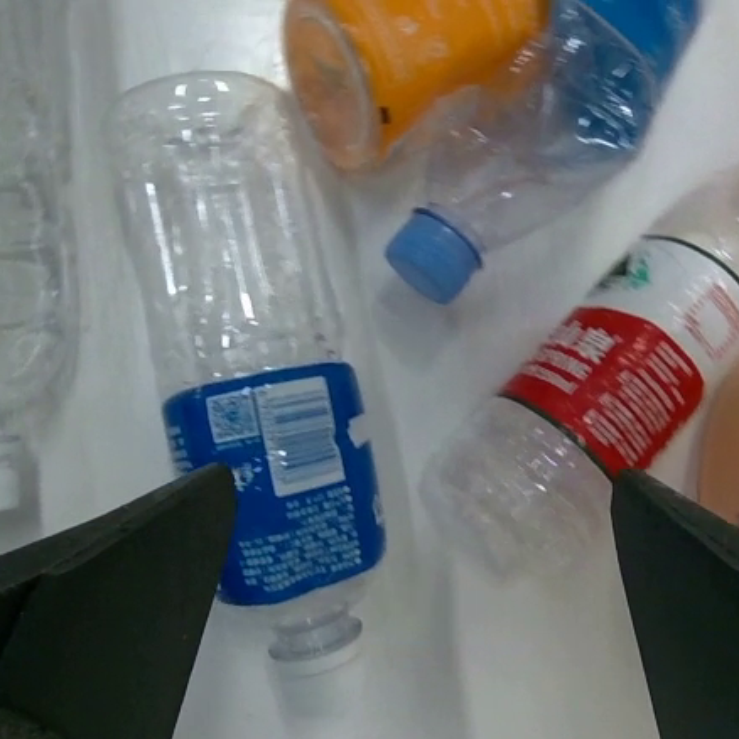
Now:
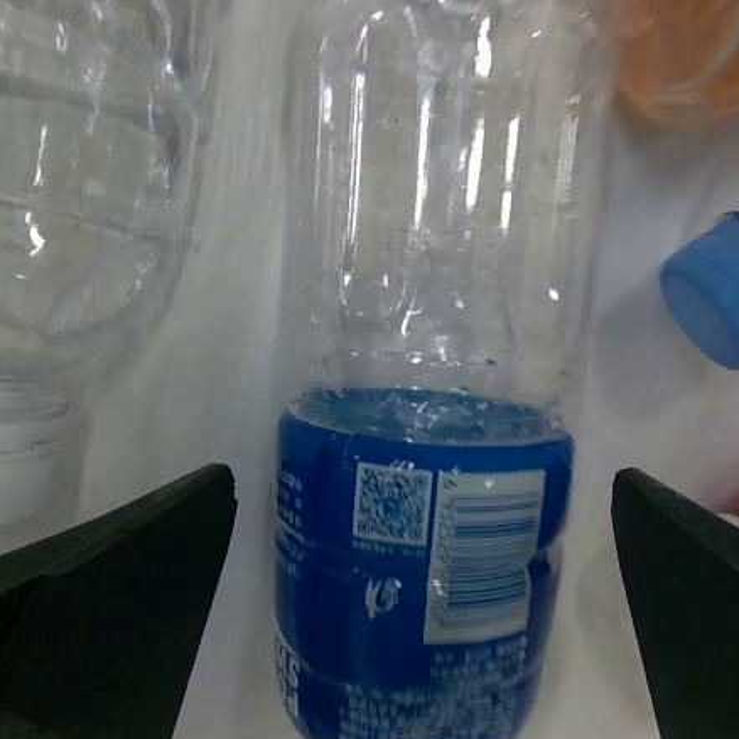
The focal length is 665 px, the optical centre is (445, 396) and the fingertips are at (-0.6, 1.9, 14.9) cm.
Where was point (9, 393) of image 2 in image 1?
out of view
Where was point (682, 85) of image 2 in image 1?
[354, 145]
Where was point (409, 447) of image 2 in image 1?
[234, 382]
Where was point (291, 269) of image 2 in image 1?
[150, 326]
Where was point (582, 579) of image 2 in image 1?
[422, 483]
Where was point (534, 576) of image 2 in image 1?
[339, 444]
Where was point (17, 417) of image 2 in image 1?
out of view
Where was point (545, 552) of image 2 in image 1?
[346, 431]
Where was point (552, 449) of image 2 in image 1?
[328, 367]
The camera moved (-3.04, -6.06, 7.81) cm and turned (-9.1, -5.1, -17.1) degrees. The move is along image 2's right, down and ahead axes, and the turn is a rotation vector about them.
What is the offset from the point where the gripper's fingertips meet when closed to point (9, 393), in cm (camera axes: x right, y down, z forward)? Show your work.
Same point in image 1: out of view, so can't triangulate
Depth by eye ≈ 13.6 cm
Right of the camera = (x - centre x) · depth / focal length = (9 - 445) · 13.6 / 665 = -8.9 cm
Down from the camera = (y - centre y) · depth / focal length = (393 - 396) · 13.6 / 665 = -0.1 cm
From the fingertips = (right, down, depth) - fingertips = (-8.9, -0.1, 13.6) - (-0.6, 1.9, 14.9) = (-8.3, -2.0, -1.3) cm
Would the fingertips close on that exact spot? no
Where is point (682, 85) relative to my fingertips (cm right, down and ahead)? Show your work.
Same point in image 1: (354, 145)
Lens distortion: small
Without the rotation = (354, 145) rotated by (9.1, 5.1, 17.1) degrees = (508, 10)
Shift in x = 508 - 682 = -174 px
Pixels from centre = 508 - 445 = 63 px
Depth = (focal length · move right - pixels from centre · move ahead) / shift = (665 · (-3.04) - 63 · 7.81) / (-174) = (-2021.6 - 492.03) / (-174) = -2513.63 / (-174) = 14.4 cm
Right of the camera = (x - centre x) · depth / focal length = (682 - 445) · 14.4 / 665 = 5.1 cm
Down from the camera = (y - centre y) · depth / focal length = (85 - 396) · 14.4 / 665 = -6.7 cm
From the fingertips = (right, down, depth) - fingertips = (5.1, -6.7, 14.4) - (-0.6, 1.9, 14.9) = (5.7, -8.6, -0.5) cm
Would the fingertips close on that exact spot? no
